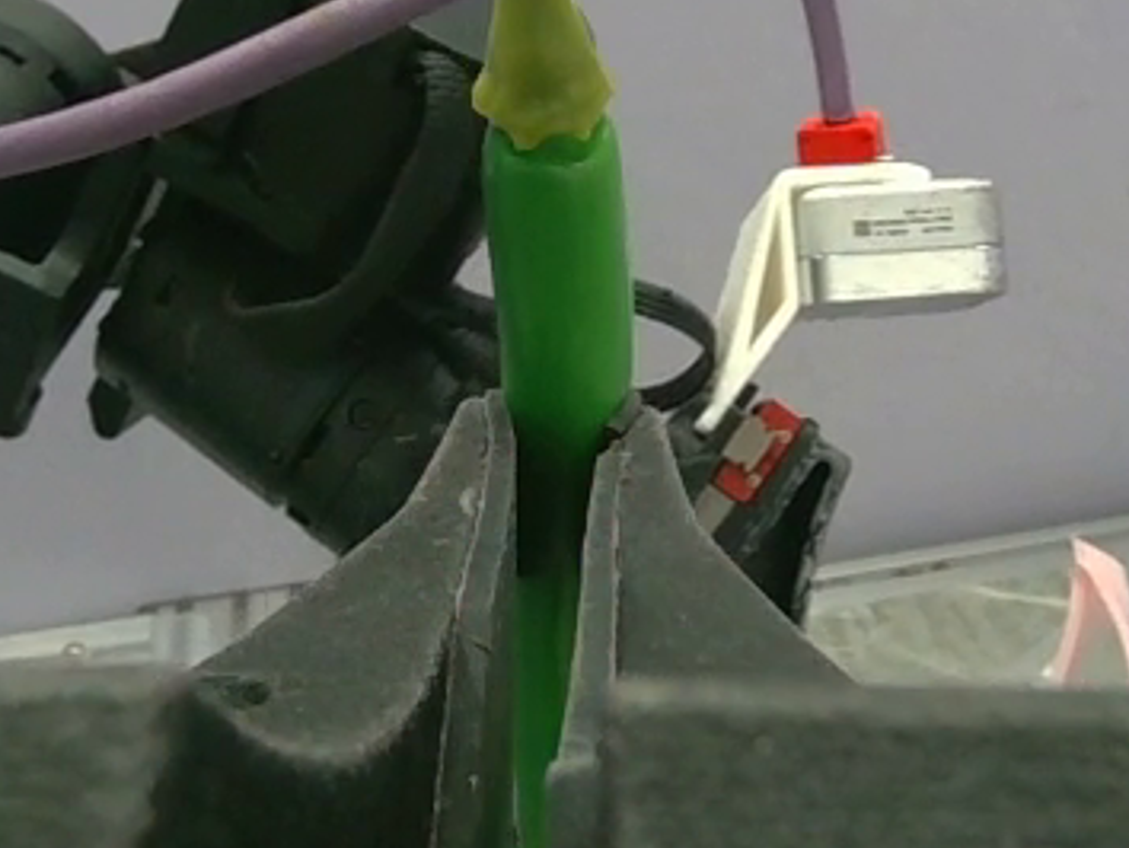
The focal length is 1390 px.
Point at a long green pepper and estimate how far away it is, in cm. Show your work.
Position in the image: (562, 272)
Edges: (485, 188), (619, 179)
Apparent size = √((619 - 485)² + (188 - 179)²) = 134 px
Actual size ≈ 1.2 cm
Distance = focal length × actual size / apparent size = 1390 × 1.2 / 134 = 12.4 cm
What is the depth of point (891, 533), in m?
0.821
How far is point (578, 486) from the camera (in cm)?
11.8
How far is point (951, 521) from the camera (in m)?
0.826
